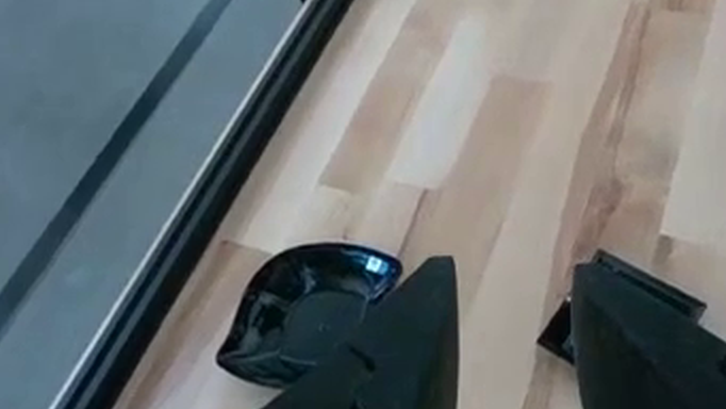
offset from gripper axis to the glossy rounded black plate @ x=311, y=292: left 9.4 cm, then down 14.4 cm
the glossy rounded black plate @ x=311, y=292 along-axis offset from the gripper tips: 24.8 cm
